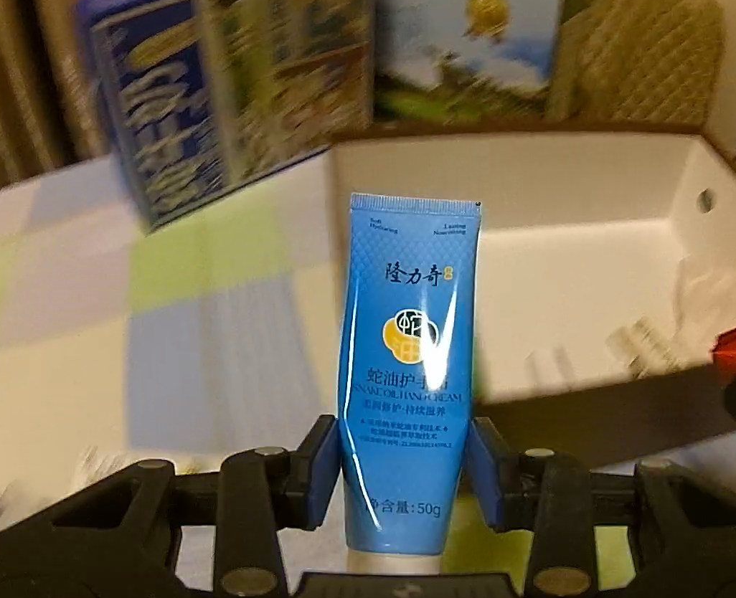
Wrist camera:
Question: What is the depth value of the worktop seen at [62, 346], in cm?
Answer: 40.5 cm.

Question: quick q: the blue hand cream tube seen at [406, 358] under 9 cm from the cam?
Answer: No.

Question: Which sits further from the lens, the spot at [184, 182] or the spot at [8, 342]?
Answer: The more distant is the spot at [184, 182].

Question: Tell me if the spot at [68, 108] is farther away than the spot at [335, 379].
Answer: Yes.

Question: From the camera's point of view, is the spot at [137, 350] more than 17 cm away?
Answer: Yes.

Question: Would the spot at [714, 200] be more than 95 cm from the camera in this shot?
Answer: No.

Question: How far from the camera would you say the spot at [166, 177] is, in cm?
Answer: 47.4 cm or so.

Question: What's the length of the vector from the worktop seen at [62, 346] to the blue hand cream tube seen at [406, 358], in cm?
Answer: That's roughly 37.1 cm.

